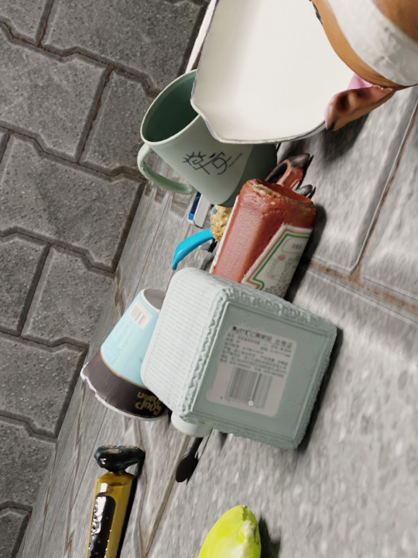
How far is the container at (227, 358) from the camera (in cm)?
44.6
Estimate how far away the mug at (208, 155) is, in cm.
64.4
